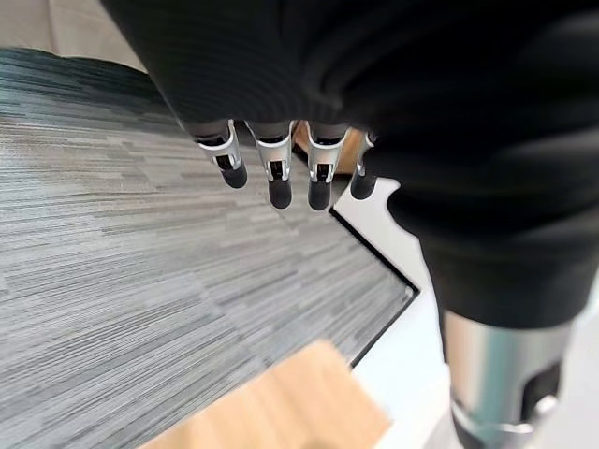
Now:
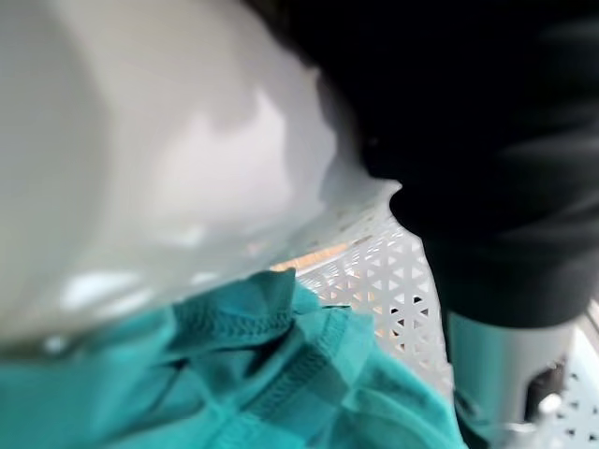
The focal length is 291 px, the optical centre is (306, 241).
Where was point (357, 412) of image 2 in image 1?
out of view
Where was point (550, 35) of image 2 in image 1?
on the gripper
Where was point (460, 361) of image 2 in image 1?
on the gripper
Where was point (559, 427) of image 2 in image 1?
out of view
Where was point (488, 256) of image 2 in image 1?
on the gripper
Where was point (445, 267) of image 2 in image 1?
on the gripper
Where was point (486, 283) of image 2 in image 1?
on the gripper
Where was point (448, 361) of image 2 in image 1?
on the gripper
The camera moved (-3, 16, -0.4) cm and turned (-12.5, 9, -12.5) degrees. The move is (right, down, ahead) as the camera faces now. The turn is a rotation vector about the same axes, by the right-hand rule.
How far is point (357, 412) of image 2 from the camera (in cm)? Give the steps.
Match in image 1: out of view, so can't triangulate
Depth ≈ 12.6 cm
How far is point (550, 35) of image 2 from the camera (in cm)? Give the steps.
Match in image 1: it moves with the camera, so can't triangulate
Depth ≈ 3.8 cm
